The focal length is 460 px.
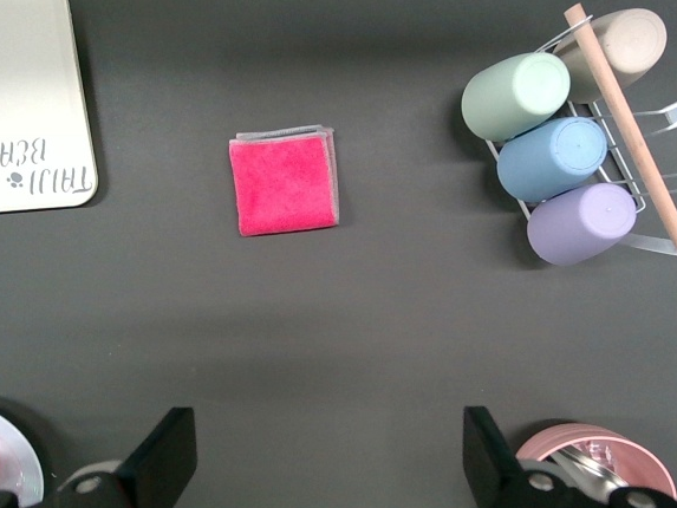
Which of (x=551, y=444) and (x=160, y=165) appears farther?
(x=160, y=165)

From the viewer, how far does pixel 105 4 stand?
54.2 centimetres

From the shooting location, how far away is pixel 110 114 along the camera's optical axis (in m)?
0.559

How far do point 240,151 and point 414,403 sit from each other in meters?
0.386

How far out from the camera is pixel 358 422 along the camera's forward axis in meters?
0.602

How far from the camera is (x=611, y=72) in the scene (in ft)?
1.222

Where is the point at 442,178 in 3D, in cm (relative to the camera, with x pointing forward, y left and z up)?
(55.4, -12.7, 9.1)

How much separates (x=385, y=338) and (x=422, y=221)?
0.156m

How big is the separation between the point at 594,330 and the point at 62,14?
0.753 meters

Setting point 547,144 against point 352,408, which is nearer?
point 547,144

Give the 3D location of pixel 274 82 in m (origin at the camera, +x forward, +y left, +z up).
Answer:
(0.545, 0.075, 0.203)

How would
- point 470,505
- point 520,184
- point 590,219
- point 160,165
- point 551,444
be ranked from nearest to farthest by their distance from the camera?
1. point 590,219
2. point 520,184
3. point 551,444
4. point 160,165
5. point 470,505

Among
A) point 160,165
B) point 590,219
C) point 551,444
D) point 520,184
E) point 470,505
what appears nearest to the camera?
point 590,219

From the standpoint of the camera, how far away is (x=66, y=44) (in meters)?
0.546

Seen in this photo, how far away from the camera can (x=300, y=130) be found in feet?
1.789

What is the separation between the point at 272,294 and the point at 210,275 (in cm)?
8.1

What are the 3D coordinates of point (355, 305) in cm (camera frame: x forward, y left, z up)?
(58.0, -2.1, -6.5)

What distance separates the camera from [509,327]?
1.891ft

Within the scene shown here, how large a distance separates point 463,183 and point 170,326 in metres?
0.413

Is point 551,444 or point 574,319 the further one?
point 574,319

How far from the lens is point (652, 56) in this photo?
387 millimetres

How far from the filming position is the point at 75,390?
2.017 feet

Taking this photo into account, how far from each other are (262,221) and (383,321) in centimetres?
19.6
